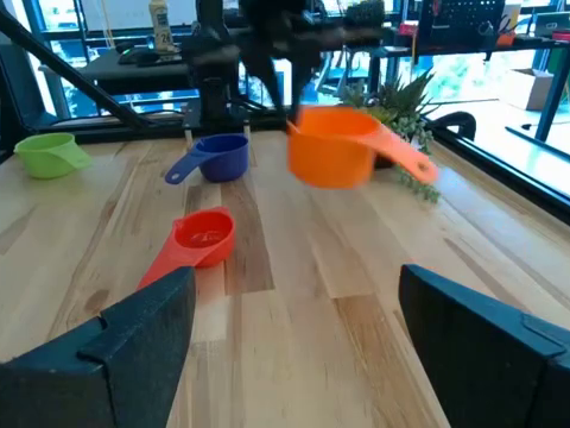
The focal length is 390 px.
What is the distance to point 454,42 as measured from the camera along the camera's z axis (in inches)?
92.83

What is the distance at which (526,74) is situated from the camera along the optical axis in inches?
134.38

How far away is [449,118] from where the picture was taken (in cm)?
65.2

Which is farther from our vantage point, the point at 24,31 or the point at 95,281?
the point at 24,31

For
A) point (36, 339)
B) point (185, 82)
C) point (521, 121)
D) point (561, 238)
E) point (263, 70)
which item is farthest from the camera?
point (521, 121)

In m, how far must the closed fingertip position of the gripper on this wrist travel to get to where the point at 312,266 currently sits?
0.26

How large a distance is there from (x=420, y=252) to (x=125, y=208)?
13.50 inches

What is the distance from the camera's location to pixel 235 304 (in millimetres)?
317

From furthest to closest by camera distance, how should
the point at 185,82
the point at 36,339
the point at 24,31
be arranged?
the point at 185,82
the point at 24,31
the point at 36,339

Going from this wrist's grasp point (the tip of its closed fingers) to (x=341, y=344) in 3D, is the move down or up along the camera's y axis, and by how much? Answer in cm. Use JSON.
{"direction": "down", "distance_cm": 7.6}

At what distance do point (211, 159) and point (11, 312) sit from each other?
0.917ft

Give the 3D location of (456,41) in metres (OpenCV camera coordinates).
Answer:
(1.025, -1.037, 2.358)

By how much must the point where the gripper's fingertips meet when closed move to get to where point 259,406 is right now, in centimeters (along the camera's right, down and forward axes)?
(-2.1, 10.1, 12.9)

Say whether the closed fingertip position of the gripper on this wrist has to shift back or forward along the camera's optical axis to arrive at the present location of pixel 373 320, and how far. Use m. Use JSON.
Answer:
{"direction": "forward", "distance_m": 0.193}

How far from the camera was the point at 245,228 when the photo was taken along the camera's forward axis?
0.42m

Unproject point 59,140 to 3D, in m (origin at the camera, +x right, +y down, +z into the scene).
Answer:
(-0.366, -0.119, 0.605)

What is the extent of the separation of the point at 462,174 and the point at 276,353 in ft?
1.30

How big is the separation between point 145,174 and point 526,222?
0.49 metres

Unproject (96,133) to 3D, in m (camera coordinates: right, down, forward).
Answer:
(-0.348, -0.148, 0.692)

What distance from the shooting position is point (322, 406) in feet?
0.79

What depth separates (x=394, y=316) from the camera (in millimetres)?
307

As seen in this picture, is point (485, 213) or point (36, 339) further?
point (485, 213)

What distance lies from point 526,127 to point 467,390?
154.14 inches

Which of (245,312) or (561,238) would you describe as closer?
(245,312)

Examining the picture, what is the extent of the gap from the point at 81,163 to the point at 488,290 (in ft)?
1.86

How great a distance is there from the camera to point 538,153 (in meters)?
2.93

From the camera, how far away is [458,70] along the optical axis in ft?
11.08
